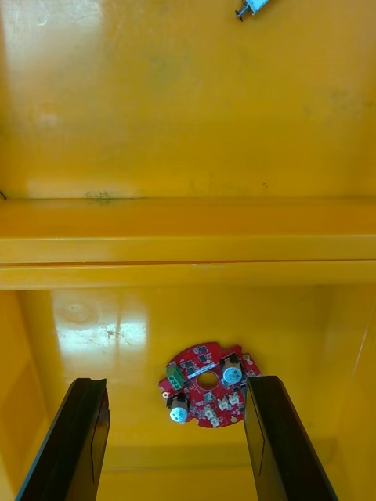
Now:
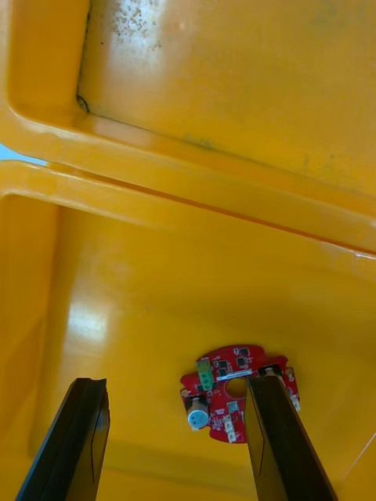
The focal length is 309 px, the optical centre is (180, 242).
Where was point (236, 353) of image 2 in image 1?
[196, 352]
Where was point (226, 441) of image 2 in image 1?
[211, 426]
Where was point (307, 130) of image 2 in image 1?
[182, 161]
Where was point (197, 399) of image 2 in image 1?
[176, 398]
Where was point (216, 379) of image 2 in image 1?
[187, 377]
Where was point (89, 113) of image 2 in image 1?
[6, 199]
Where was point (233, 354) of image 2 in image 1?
[194, 353]
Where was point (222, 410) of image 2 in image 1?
[202, 402]
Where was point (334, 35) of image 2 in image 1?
[174, 83]
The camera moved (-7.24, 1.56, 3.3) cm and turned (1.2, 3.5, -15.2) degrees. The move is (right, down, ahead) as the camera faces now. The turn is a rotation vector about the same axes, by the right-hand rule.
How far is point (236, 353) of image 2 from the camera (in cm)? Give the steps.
In image 1: (196, 352)
Lens distortion: small
Corrected for the turn = (196, 352) rotated by (-1.2, -3.5, 15.2) degrees = (147, 357)
Parallax in x = 147 - 236 = -89 px
Pixels from centre = 147 - 180 = -33 px
Depth = (focal length * move right - pixels from centre * move ahead) / parallax = (309 * (-7.24) - (-33) * 3.3) / (-89) = (-2237.16 - (-108.9)) / (-89) = -2128.26 / (-89) = 23.9 cm
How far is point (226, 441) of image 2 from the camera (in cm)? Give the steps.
In image 1: (211, 426)
Lens distortion: small
Corrected for the turn = (211, 426) rotated by (-1.2, -3.5, 15.2) degrees = (142, 434)
Parallax in x = 142 - 226 = -84 px
Pixels from centre = 142 - 180 = -38 px
Depth = (focal length * move right - pixels from centre * move ahead) / parallax = (309 * (-7.24) - (-38) * 3.3) / (-84) = (-2237.16 - (-125.4)) / (-84) = -2111.76 / (-84) = 25.1 cm
